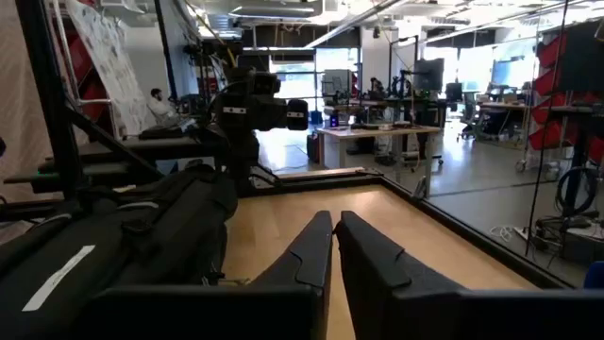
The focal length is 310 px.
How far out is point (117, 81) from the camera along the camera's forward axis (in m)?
1.80

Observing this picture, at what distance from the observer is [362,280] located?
74 mm

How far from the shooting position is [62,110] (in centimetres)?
56.6

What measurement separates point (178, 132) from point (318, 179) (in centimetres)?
43.1

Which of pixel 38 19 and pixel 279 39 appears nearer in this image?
pixel 38 19

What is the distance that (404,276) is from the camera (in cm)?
6.3

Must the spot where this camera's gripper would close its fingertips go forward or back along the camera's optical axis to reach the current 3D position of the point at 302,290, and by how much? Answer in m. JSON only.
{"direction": "back", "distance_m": 0.073}

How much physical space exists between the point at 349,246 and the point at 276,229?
0.52 meters

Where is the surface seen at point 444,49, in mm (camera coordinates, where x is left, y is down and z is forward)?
(-2382, -2076, 5189)

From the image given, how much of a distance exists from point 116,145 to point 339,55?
4937 mm

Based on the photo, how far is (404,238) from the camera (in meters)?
0.54

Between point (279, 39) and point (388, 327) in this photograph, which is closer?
point (388, 327)

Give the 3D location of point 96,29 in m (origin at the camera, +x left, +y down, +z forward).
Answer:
(1.201, -0.825, 1.767)

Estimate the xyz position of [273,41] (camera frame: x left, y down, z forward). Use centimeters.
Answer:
(50.1, -215.3, 505.3)

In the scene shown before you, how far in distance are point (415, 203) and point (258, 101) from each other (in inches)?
15.94

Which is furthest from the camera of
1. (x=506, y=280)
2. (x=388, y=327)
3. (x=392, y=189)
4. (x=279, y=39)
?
(x=279, y=39)

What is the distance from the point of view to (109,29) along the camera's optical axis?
196.5 centimetres

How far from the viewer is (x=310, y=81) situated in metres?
5.12

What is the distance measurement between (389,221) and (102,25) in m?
2.14

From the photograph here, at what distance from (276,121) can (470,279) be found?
0.42 meters

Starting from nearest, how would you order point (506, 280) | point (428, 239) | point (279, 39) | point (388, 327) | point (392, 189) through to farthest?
point (388, 327)
point (506, 280)
point (428, 239)
point (392, 189)
point (279, 39)

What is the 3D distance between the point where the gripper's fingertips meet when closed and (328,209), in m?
0.58

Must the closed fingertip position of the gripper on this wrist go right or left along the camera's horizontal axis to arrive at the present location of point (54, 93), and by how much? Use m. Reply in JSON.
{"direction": "left", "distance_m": 0.464}

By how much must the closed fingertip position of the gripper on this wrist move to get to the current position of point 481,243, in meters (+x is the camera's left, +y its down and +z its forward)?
(-0.279, 0.097, 0.388)

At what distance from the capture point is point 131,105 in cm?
187.0

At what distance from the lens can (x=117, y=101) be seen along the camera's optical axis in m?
1.69

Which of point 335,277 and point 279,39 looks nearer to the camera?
point 335,277
